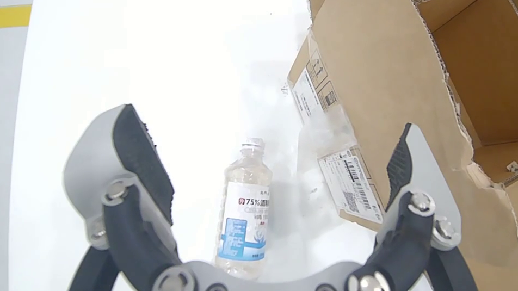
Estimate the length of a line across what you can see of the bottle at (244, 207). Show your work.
Physical span ≈ 5.8 cm
Edge pixels: (222, 205), (268, 210)
Span in pixels = √((268 - 222)² + (210 - 205)²) = 46 px
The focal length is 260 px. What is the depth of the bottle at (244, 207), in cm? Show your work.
Depth = focal length · physical span / span in pixels = 260 · 5.8 / 46 = 32.8 cm
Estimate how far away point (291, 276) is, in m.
0.358
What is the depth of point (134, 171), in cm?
9.0
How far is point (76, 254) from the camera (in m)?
0.331
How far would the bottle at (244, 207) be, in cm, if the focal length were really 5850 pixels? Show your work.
Depth = focal length · physical span / span in pixels = 5850 · 5.8 / 46 = 737.6 cm
